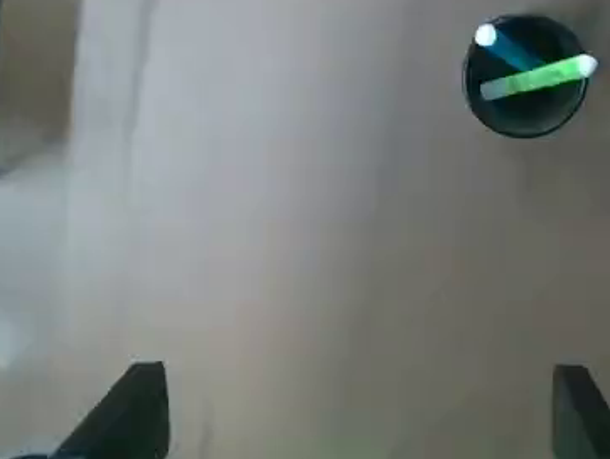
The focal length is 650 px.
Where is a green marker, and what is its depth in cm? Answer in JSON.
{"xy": [572, 70], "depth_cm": 45.4}
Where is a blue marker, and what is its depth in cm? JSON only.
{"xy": [489, 37], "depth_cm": 44.9}
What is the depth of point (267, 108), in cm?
59.3
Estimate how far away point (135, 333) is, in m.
0.658
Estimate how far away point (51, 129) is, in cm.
61.6
